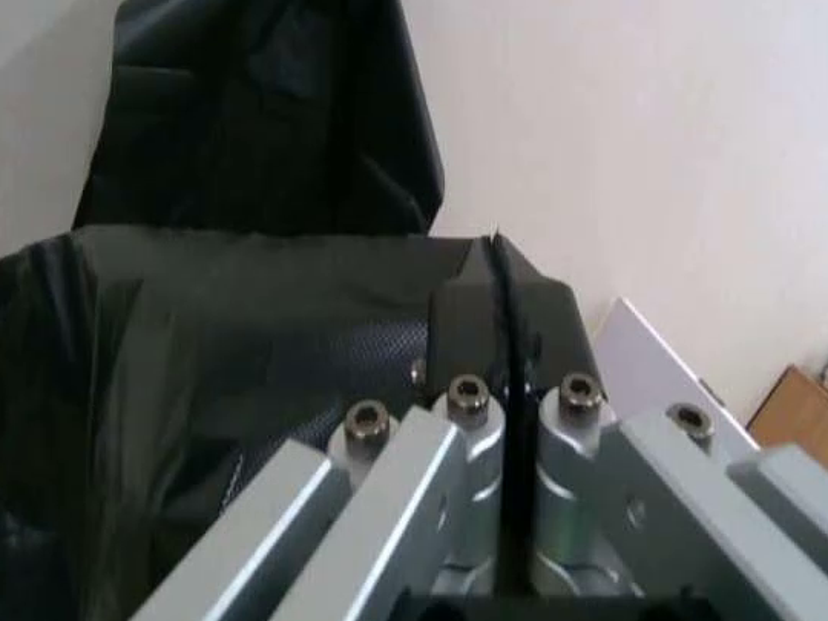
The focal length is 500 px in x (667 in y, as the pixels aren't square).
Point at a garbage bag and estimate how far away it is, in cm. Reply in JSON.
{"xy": [269, 106], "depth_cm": 38.7}
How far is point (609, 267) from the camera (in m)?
0.783
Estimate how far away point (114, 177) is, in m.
0.325
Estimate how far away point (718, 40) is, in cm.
68.7
